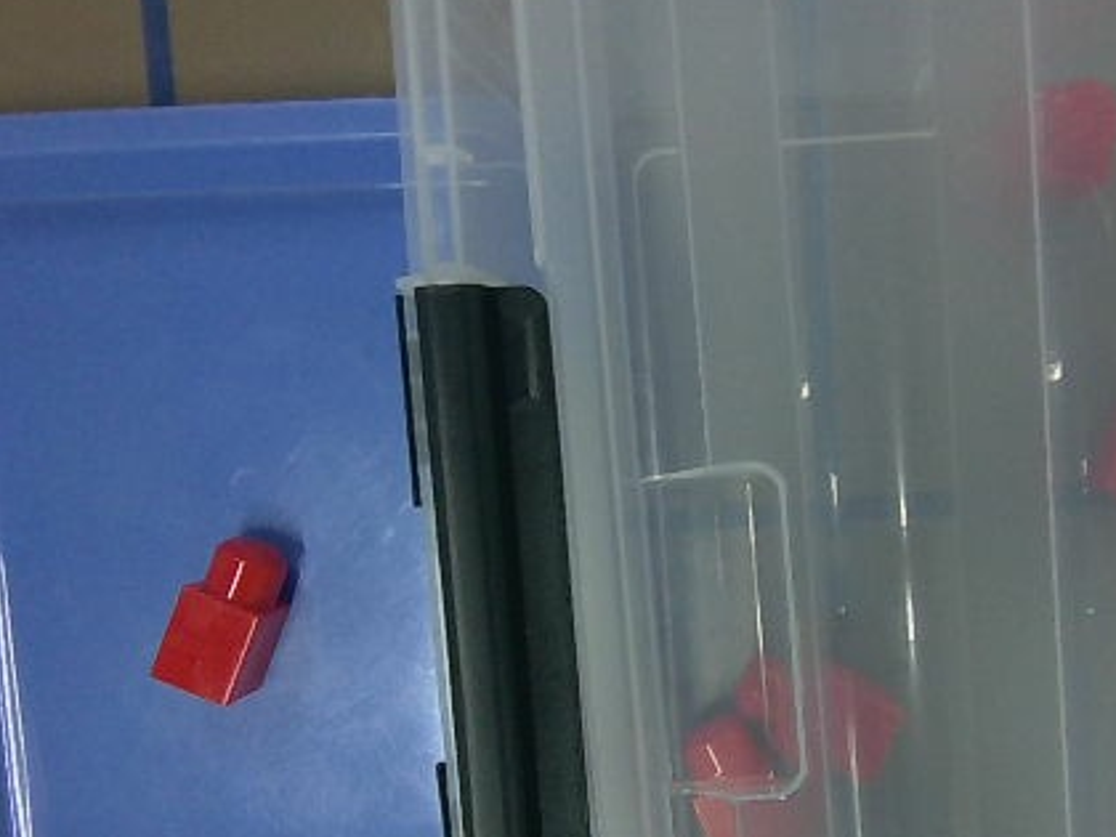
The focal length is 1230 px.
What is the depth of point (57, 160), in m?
0.435
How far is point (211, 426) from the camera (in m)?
0.466
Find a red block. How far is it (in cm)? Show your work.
Pixel: (227, 617)
Edges: (199, 694), (258, 540)
Span in pixels = √((258 - 199)² + (694 - 540)²) = 165 px
Real span ≈ 6.0 cm
Depth = focal length · real span / span in pixels = 1230 · 6.0 / 165 = 44.7 cm
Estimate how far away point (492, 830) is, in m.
0.301
